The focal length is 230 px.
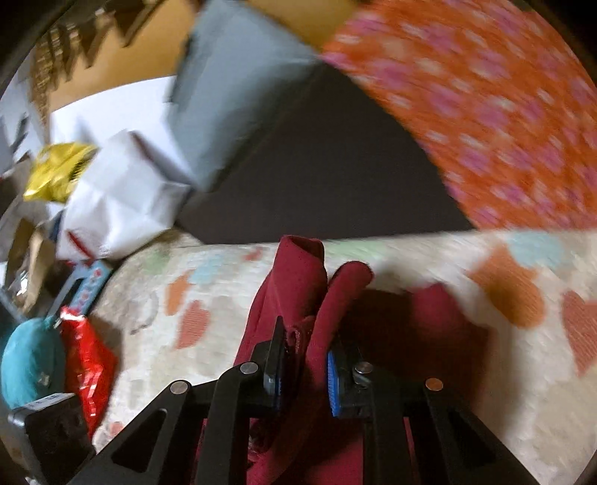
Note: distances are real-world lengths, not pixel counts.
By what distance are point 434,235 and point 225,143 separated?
0.346 meters

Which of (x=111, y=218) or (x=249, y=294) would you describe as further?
(x=111, y=218)

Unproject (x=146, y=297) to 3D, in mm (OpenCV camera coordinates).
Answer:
(-396, 86, 493)

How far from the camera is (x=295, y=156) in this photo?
0.287 m

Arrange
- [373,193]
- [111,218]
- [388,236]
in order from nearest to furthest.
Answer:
[373,193] → [388,236] → [111,218]

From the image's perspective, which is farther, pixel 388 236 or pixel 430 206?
pixel 388 236

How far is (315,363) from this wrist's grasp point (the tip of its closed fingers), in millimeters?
41

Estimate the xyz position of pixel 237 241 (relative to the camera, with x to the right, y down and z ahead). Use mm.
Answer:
(-137, -49, 485)

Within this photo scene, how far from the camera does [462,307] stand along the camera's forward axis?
0.193m

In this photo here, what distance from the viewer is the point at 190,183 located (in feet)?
1.960

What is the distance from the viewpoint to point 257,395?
0.225 ft

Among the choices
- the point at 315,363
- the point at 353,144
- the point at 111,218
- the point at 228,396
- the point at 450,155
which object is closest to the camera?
the point at 228,396

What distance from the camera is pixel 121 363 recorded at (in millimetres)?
374

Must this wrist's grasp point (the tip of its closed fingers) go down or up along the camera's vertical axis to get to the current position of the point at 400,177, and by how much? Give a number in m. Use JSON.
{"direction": "up", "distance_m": 0.141}

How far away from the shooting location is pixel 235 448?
0.141 ft

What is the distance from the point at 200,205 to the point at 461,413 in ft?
1.762

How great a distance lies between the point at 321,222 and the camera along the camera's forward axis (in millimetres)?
349

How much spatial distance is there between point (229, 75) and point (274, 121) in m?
0.107

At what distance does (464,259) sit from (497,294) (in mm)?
63

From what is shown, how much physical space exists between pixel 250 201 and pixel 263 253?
0.095 meters

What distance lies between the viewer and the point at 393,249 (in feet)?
0.951

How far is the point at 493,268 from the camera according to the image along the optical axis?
197mm

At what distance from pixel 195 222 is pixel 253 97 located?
1.184 feet

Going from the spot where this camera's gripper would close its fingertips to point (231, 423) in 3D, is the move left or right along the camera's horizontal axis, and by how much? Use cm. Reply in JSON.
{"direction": "left", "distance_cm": 2.0}

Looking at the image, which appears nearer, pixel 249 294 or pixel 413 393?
pixel 413 393

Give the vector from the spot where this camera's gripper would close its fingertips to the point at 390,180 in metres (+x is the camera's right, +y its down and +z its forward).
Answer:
(0.109, -0.140, 0.124)

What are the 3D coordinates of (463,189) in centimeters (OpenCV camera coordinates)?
(19.8, -9.1, 21.7)
